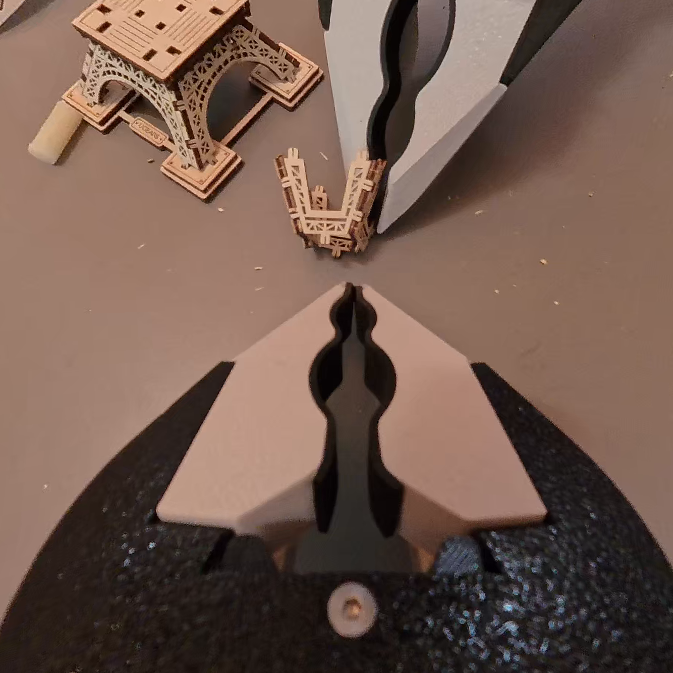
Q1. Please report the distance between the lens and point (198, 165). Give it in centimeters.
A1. Around 16.7 cm.

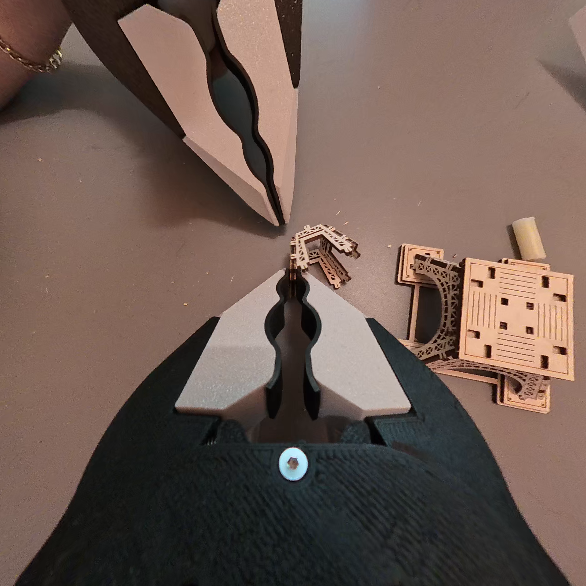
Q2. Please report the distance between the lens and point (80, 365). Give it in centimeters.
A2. Around 15.7 cm.

